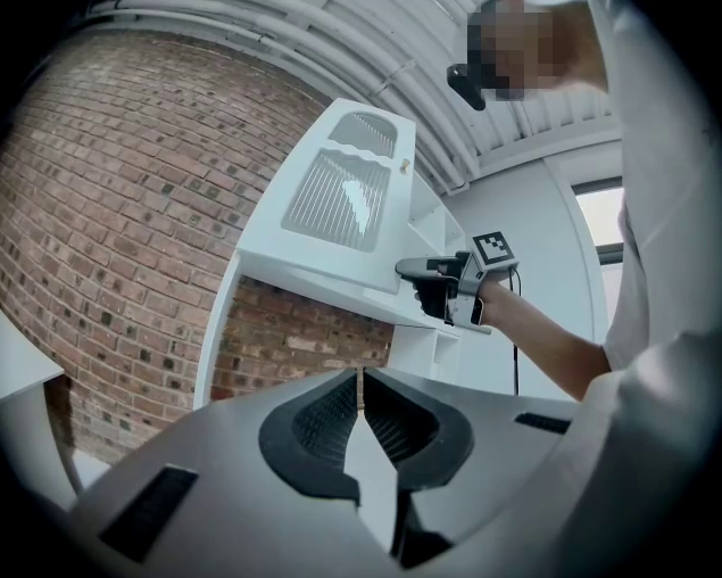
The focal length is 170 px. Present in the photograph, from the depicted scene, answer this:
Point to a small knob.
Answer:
(404, 166)

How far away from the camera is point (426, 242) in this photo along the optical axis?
0.659 metres

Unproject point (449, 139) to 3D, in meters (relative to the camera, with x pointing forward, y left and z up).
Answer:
(0.885, -0.618, 1.040)

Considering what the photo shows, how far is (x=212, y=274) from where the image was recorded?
453 millimetres

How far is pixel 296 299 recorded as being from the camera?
0.627 meters

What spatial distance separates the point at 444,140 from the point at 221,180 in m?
1.668

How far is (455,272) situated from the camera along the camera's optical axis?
0.248 m

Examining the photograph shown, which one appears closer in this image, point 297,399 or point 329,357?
point 297,399

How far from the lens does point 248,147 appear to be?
512 mm

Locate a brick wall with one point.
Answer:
(110, 224)

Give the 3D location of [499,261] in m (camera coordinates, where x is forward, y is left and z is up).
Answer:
(0.203, -0.196, 0.039)

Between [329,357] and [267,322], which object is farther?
[329,357]

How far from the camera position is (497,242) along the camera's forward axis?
0.693 ft

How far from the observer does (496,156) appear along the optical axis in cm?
106.1

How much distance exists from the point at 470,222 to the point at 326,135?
4.683 feet

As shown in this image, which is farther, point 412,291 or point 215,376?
point 412,291

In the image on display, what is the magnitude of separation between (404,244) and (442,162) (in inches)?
50.34

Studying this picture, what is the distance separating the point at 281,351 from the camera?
0.579 m

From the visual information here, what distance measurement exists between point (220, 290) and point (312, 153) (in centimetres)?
37.3
